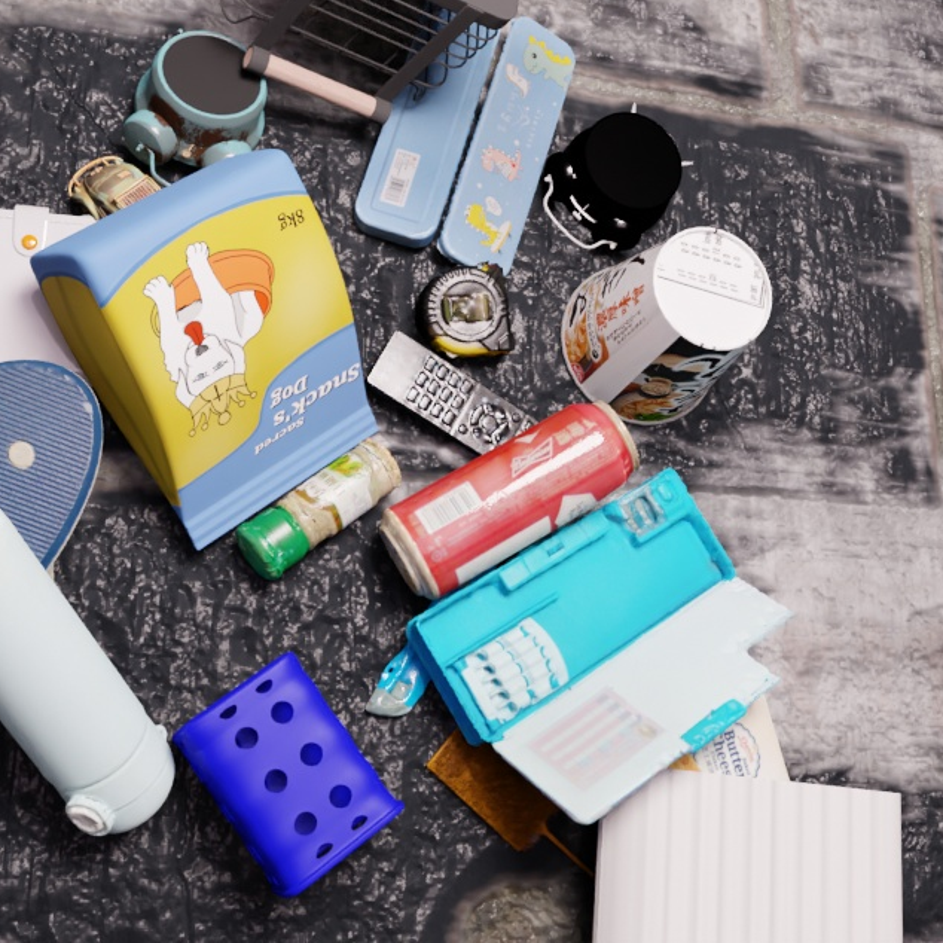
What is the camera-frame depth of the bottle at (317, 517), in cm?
88.2
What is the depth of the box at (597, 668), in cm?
89.3
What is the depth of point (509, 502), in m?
0.861
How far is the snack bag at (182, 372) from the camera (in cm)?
85.6
